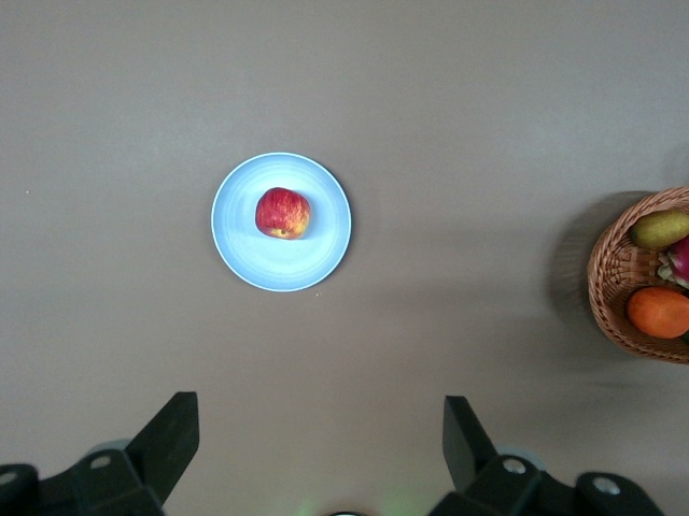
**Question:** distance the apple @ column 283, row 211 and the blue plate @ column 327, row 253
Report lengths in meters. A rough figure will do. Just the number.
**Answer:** 0.11

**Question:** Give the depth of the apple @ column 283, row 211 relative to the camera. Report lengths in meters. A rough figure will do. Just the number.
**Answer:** 0.53

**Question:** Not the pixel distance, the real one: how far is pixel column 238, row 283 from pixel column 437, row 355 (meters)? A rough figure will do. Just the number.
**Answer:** 0.33

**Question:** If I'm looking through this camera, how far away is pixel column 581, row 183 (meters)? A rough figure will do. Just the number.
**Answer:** 0.60

